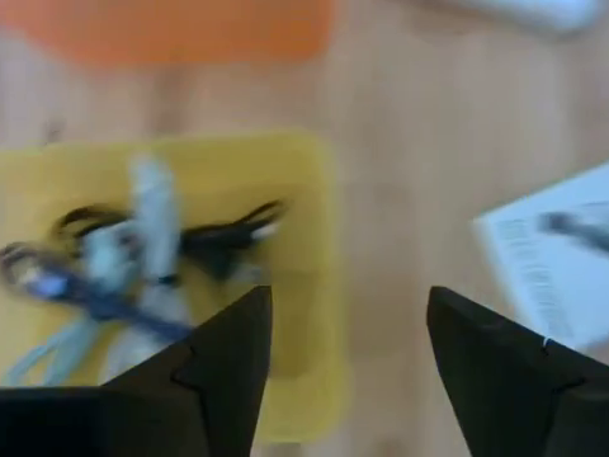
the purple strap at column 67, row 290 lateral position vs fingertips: Left: 13 cm
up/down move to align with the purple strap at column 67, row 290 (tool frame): Down: 4 cm
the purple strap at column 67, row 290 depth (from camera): 20 cm
